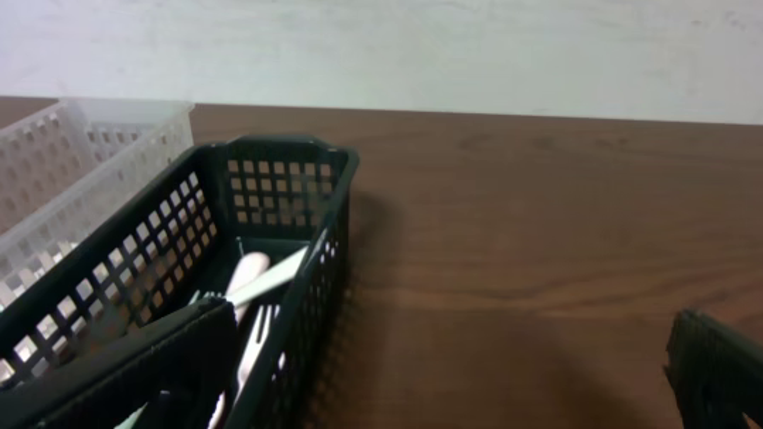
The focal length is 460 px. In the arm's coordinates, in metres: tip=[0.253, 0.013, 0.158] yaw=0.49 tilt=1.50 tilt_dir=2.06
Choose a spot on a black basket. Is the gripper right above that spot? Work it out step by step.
Black basket: at (249, 196)
Going straight down, the gripper lands: below the image
Error right in the image ≈ -0.163 m
Error up in the image ≈ 0.241 m
Image right, in the arm's axes = (cos(yaw), sin(yaw)) = (cos(0.49), sin(0.49)) = (0.882, 0.471)
Image up, in the arm's axes = (-sin(yaw), cos(yaw)) = (-0.471, 0.882)
Move = error right × image right + error up × image up = -0.163 × (0.882, 0.471) + 0.241 × (-0.471, 0.882) = (-0.257, 0.136) m
New position = tip + move = (0.253, 0.013) + (-0.257, 0.136) = (-0.004, 0.149) m
Length of the move = √((-0.257)² + 0.136²) = 0.291 m
Lined up (within 0.02 m)? 0.291 ≥ 0.02, so no
